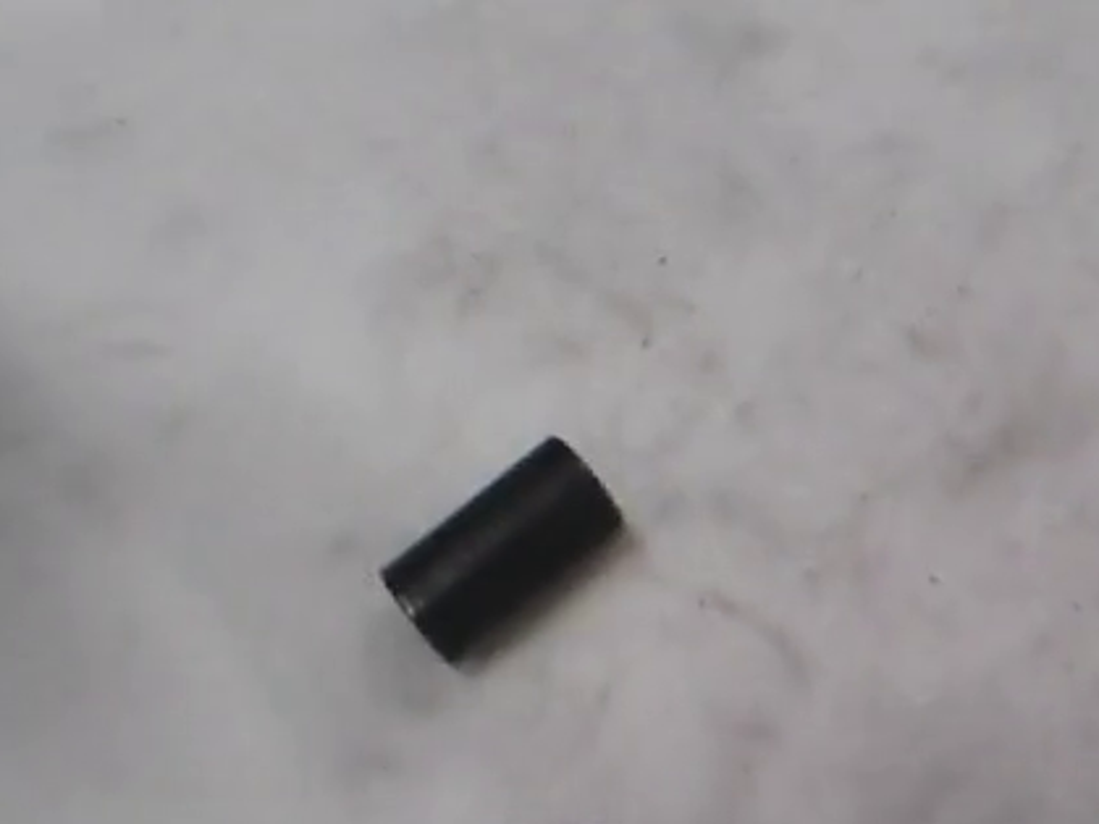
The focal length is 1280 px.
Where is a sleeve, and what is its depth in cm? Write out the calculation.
Location: (502, 547)
Edge pixels: (417, 625), (599, 479)
Apparent span = √((599 - 417)² + (625 - 479)²) = 233 px
Actual span ≈ 3.4 cm
Depth = focal length · actual span / apparent span = 1280 · 3.4 / 233 = 18.7 cm
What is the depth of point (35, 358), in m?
0.21
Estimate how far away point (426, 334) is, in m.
0.21
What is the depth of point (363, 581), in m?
0.20
